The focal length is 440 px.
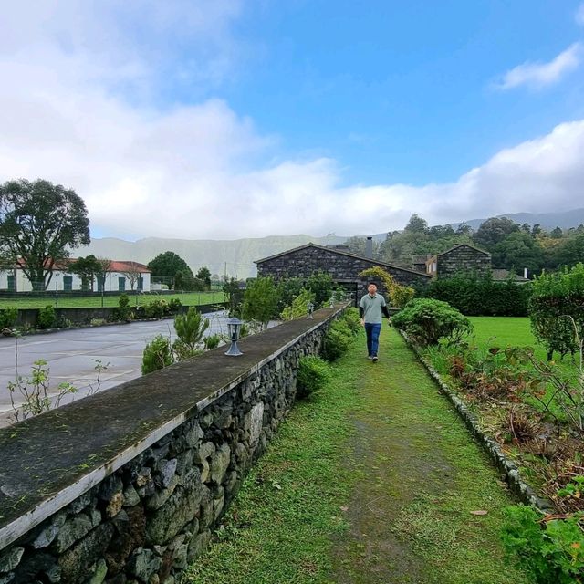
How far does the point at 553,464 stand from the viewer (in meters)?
3.31

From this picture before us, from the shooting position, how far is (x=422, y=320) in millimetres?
9430

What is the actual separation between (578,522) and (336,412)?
3.43 metres

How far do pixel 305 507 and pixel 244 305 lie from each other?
8190 mm

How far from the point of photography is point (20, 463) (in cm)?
157

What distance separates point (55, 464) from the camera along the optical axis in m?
1.55

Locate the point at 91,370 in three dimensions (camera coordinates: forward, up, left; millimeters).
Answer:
(7902, -1399, 3591)

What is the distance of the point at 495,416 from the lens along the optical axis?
16.0ft

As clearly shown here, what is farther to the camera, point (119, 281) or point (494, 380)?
point (119, 281)

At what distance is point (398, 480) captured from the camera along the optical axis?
353 centimetres

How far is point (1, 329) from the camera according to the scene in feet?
43.9

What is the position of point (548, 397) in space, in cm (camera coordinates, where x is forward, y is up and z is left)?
(586, -140, -341)

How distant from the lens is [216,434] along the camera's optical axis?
2.75 m

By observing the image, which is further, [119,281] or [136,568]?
[119,281]

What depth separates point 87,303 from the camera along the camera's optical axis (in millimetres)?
22750

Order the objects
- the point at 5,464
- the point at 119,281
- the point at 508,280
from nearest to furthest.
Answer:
the point at 5,464 < the point at 508,280 < the point at 119,281

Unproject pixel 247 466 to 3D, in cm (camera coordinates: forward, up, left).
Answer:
(346, -137, 35)

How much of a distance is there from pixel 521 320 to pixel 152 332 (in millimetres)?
17118

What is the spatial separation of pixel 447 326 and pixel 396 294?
15.3m

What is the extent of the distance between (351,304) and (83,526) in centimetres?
2225

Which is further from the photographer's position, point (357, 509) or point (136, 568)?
point (357, 509)

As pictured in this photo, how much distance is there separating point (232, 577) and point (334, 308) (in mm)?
11823

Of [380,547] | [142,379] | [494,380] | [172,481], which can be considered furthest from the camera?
[494,380]
